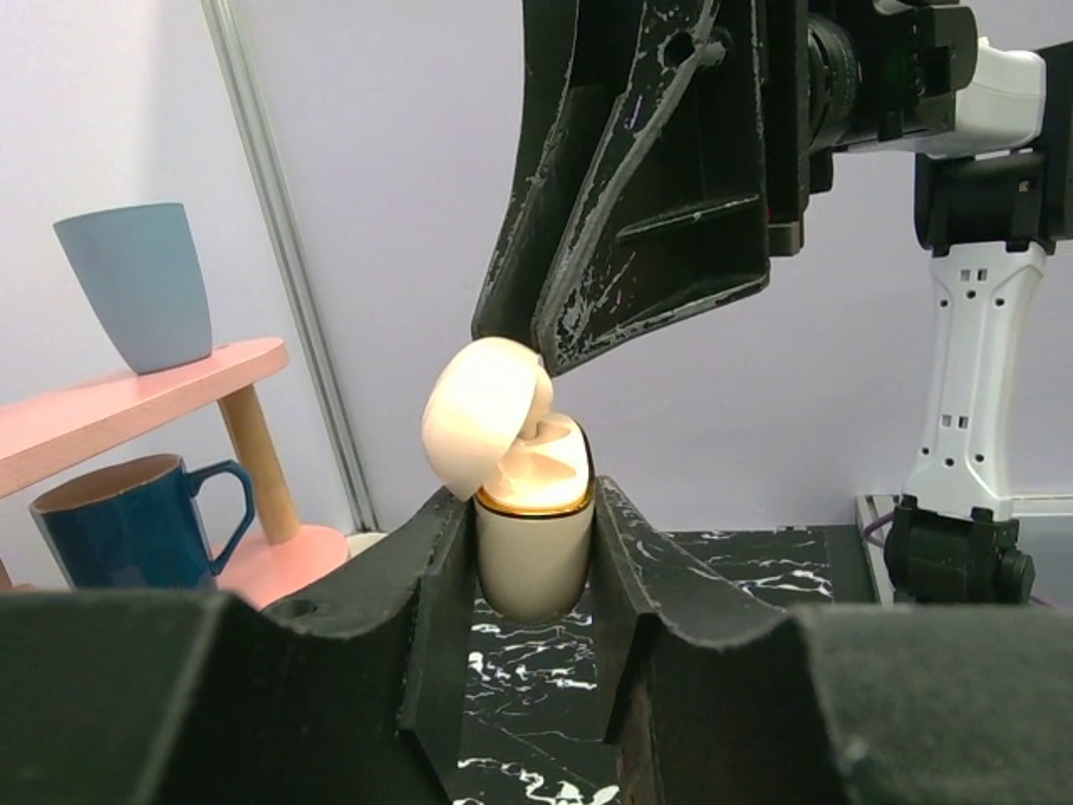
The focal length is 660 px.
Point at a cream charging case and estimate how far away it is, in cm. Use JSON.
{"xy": [500, 451], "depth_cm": 11.7}
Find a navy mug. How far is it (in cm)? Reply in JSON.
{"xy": [121, 527], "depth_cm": 38.4}
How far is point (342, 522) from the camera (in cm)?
104.9
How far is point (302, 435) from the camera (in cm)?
97.2
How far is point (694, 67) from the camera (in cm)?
15.1
